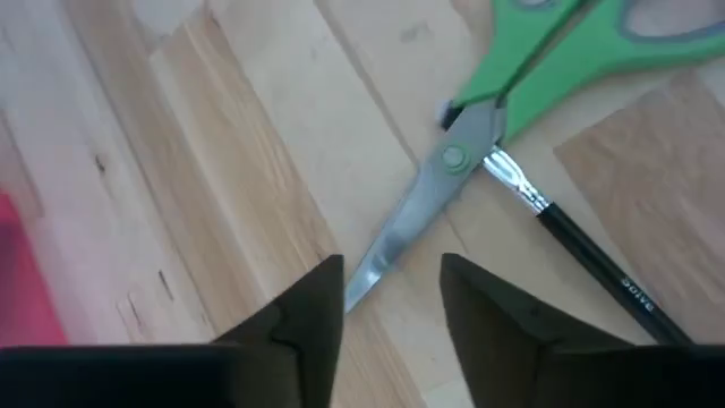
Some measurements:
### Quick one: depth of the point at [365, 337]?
The depth is 14.6 centimeters.

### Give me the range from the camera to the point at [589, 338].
Depth: 6.0 centimeters.

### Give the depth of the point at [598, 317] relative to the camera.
Its depth is about 11.9 centimeters.

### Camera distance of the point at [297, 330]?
Roughly 6.3 centimeters.

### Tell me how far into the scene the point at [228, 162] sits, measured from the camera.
I'd estimate 17.2 centimeters.

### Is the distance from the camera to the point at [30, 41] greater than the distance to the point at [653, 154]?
Yes

